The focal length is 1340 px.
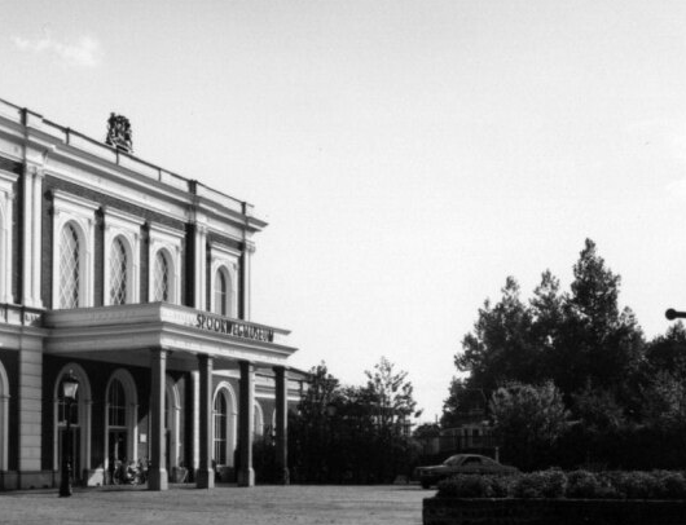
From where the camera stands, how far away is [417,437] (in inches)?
2330

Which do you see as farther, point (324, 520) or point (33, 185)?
point (33, 185)

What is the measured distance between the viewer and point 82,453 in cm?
4351

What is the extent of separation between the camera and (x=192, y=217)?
5257cm

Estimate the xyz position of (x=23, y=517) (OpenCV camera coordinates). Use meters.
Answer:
(-5.97, 4.79, 24.48)

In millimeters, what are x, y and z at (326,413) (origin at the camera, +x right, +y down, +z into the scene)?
(-667, 6034, 53529)

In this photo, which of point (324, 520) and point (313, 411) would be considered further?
point (313, 411)

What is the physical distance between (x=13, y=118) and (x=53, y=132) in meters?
2.28

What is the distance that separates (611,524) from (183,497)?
49.7ft

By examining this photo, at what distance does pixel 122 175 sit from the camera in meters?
46.8

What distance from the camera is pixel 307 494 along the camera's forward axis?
1508 inches

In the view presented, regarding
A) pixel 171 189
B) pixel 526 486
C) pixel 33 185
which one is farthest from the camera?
pixel 171 189

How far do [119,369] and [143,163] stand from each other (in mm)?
7922

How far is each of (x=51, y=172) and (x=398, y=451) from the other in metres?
19.5

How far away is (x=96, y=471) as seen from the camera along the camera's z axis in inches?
1732

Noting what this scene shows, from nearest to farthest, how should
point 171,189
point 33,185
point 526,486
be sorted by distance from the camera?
point 526,486
point 33,185
point 171,189

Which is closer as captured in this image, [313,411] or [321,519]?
[321,519]

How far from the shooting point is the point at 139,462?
153ft

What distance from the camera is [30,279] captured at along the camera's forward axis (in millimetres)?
40771

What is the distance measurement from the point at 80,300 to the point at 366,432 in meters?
14.1

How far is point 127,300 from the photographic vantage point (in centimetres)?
4783

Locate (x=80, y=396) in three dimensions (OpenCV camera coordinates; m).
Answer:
(-8.66, 4.43, 43.49)

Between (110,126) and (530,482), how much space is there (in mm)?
29789
